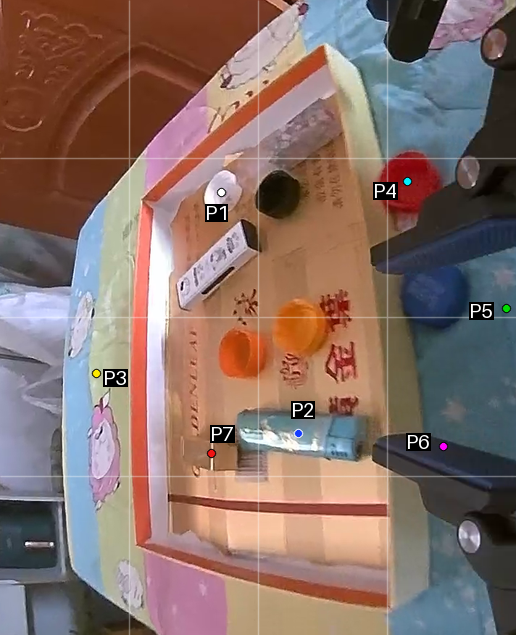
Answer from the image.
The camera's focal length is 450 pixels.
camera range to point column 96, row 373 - 50 centimetres
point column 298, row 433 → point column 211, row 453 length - 6 centimetres
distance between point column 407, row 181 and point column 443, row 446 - 15 centimetres
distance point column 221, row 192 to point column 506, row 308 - 22 centimetres
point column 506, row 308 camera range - 16 centimetres
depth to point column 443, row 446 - 10 centimetres
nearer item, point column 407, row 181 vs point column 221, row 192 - point column 407, row 181
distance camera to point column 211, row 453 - 25 centimetres
